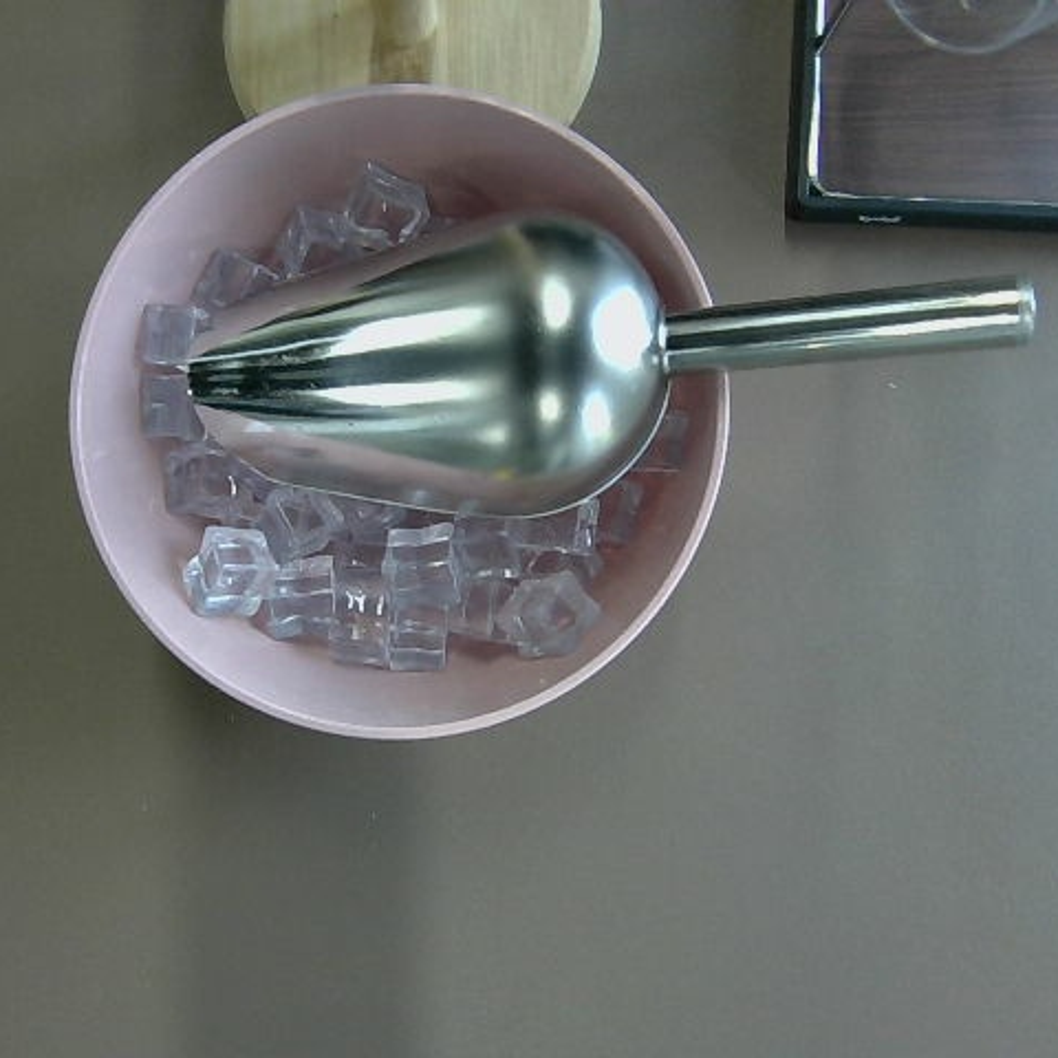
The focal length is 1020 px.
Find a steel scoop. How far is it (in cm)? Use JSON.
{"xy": [483, 369], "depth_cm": 29.6}
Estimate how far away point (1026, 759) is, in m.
0.388
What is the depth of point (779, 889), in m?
0.390
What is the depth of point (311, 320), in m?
0.315
